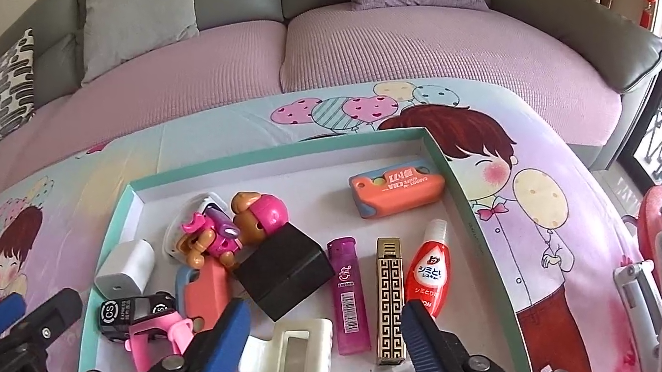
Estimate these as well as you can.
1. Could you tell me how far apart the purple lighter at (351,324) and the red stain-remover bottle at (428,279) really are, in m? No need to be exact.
~0.05 metres
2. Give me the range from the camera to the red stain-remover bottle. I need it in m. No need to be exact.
~0.18 metres
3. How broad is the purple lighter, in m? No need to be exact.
~0.02 metres
